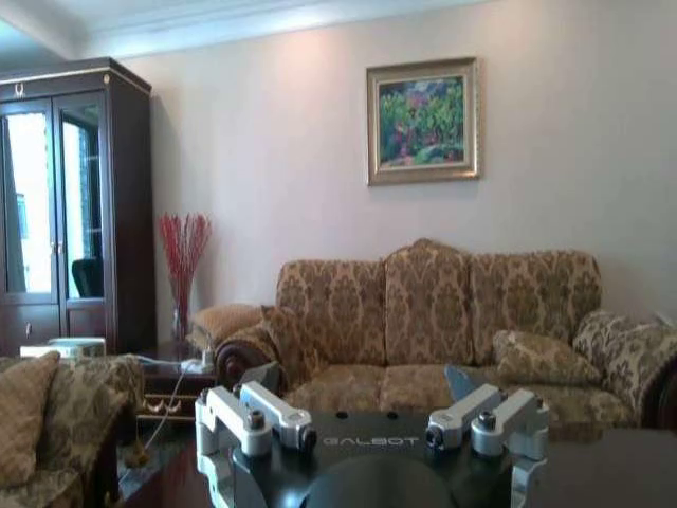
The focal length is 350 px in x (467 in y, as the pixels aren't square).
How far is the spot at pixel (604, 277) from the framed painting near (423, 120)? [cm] I get 144.3 cm.
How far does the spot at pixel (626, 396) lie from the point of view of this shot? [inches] It's about 57.1 in away.
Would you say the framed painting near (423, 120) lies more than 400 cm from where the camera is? No.
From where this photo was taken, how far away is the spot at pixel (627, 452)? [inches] It's 38.4 in away.
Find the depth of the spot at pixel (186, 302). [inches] Depth: 101.4 in.
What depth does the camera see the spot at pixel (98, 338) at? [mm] About 2231 mm.
